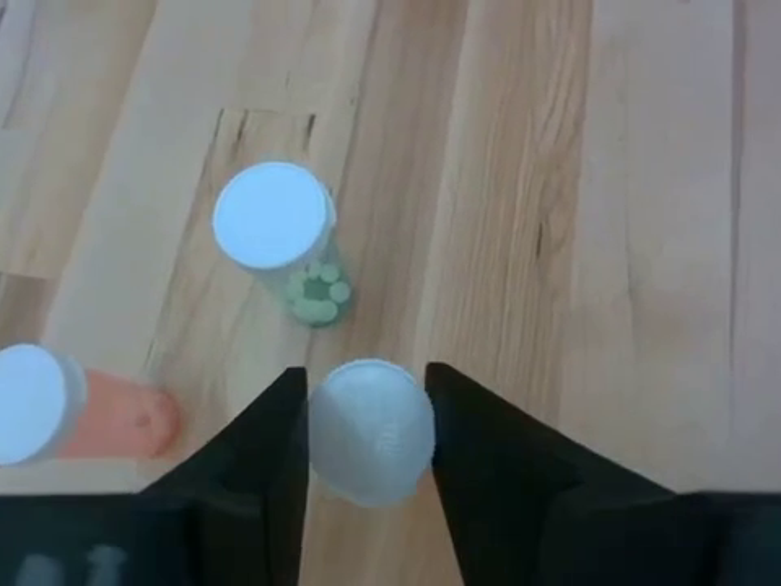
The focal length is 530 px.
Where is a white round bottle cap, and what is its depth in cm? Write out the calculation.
Location: (371, 427)
Edges: (372, 358), (372, 507)
Apparent size = 507 - 358 = 149 px
Physical size ~ 2.8 cm
Distance = focal length * physical size / apparent size = 530 * 2.8 / 149 = 10.0 cm
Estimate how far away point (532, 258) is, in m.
0.17
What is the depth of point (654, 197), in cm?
16.4
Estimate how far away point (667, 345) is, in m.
0.15
